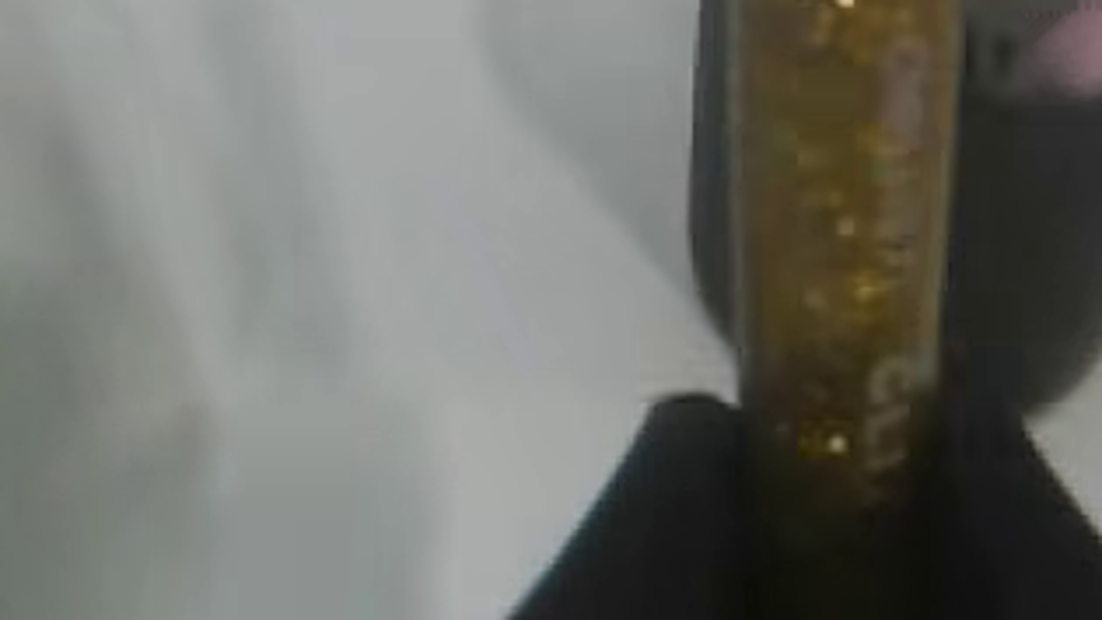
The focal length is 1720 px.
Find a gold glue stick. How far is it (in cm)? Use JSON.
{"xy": [858, 162], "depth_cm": 9.9}
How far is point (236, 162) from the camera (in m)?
0.319
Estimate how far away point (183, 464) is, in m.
0.286
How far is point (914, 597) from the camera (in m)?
0.108
